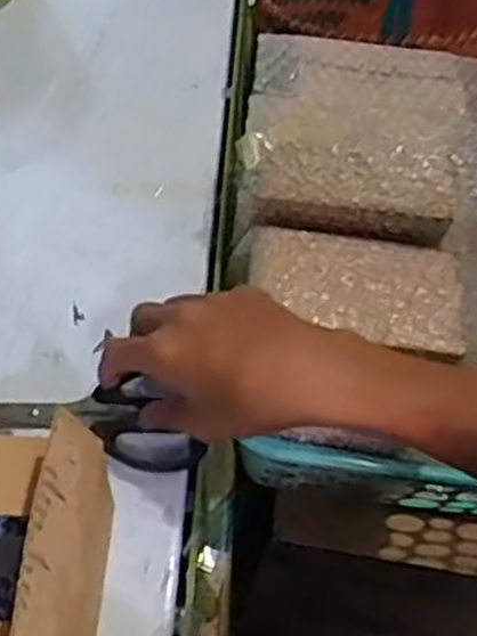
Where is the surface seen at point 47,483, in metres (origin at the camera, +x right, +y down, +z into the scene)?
(-0.084, 0.073, 0.366)

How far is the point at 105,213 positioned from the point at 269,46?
0.180 meters

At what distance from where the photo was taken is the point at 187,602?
0.449 m

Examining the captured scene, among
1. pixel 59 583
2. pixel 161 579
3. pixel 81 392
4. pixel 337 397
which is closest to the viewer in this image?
pixel 59 583

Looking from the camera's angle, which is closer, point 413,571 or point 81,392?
point 81,392

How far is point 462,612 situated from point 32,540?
1.820ft

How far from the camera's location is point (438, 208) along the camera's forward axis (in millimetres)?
543

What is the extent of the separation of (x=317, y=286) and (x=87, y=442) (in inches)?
7.91

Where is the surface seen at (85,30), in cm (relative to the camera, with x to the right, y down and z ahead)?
(-13.3, -25.1, 71.1)

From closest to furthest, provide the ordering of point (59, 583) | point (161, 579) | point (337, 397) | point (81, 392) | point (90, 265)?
point (59, 583) < point (337, 397) < point (161, 579) < point (81, 392) < point (90, 265)

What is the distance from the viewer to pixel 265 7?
2.561 ft

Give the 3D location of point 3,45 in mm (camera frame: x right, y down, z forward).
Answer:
(-200, -234, 697)

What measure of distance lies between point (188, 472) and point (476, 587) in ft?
1.156

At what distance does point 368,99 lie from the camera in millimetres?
602

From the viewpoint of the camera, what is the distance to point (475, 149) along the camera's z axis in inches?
21.79

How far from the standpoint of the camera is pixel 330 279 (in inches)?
21.05

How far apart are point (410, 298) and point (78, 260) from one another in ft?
0.738

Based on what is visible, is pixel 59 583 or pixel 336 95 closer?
pixel 59 583

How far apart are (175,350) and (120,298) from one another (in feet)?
0.468

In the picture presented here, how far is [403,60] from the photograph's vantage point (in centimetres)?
63.9

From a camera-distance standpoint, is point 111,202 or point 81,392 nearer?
point 81,392

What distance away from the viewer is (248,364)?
1.343 ft

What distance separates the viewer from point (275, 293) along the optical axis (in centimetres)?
52.6
